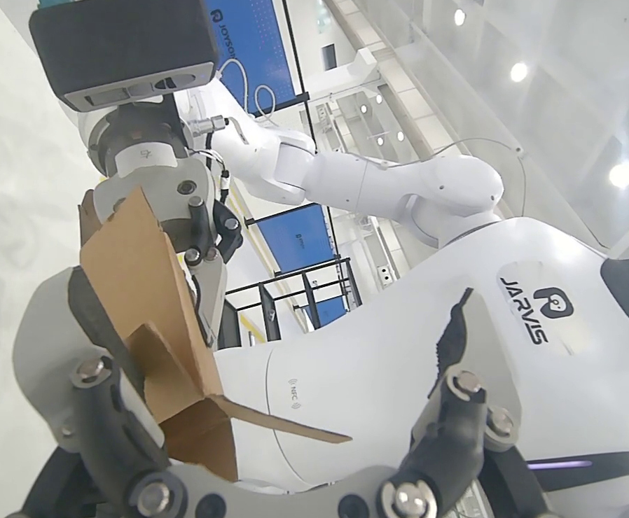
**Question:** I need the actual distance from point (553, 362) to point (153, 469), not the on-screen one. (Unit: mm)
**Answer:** They're about 348mm apart.

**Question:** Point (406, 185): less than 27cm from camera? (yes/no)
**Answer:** No.

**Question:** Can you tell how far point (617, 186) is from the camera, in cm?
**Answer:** Depth: 360cm.

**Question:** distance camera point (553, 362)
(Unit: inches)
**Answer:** 12in.

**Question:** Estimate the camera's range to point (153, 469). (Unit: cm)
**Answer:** That's 6cm.

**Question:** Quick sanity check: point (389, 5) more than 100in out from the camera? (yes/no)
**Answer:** Yes.

